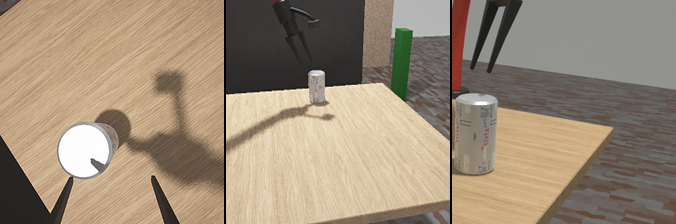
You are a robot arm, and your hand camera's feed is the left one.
1. Is the camera more than 440 mm away from pixel (47, 13)? Answer yes or no.
no
2. What's the straight distance from pixel (181, 200) over to the can at pixel (87, 149)? [millimetres]
Approximately 213 mm.
3. Could you check if pixel (222, 183) is closer to the camera than 400 mm? Answer yes or no.
yes
4. Which sits in front relative to the camera, pixel (181, 200) or the can at pixel (87, 149)?
It looks like the can at pixel (87, 149) is nearer.
